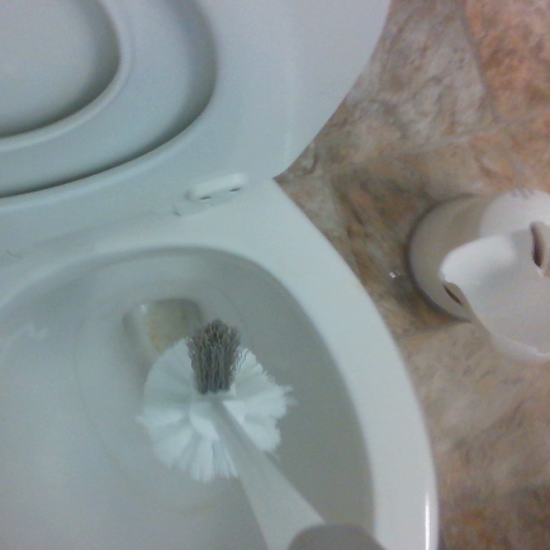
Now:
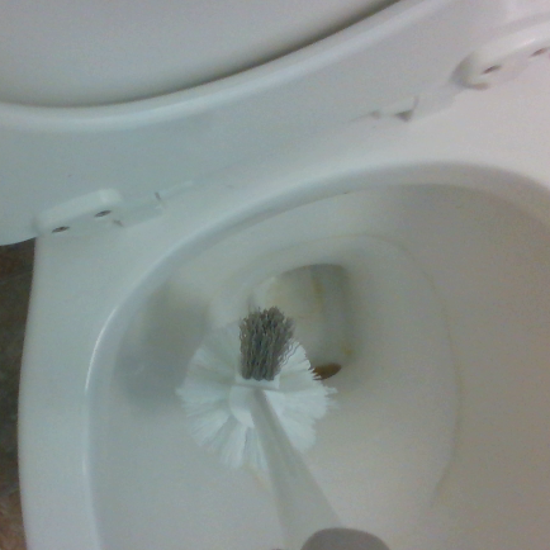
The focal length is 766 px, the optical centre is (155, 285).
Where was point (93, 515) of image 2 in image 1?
out of view
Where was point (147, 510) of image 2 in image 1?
[1, 466]
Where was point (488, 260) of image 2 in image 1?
[260, 309]
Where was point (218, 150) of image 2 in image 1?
[40, 230]
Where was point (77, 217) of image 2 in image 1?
out of view
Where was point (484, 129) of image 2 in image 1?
[228, 227]
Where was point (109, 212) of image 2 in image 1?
out of view
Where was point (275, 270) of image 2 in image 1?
[137, 299]
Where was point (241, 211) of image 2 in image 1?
[72, 264]
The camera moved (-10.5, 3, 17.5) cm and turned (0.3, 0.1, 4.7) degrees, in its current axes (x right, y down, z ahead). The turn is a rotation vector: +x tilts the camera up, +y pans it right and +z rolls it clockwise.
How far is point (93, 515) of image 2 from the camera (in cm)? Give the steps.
Match in image 1: out of view, so can't triangulate
Estimated depth ≈ 36.4 cm
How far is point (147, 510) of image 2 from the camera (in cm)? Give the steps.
Match in image 1: (1, 466)
Lens distortion: small
With the camera's turn undone = (1, 466) rotated by (-0.3, -0.1, -4.7) degrees = (15, 482)
Parallax in x = 15 - 147 = -132 px
Pixels from centre = 15 - 155 = -140 px
Depth = (focal length * move right - pixels from centre * move ahead) / parallax = (766 * (-10.5) - (-140) * 17.5) / (-132) = (-8043 - (-2450)) / (-132) = -5593 / (-132) = 42.4 cm
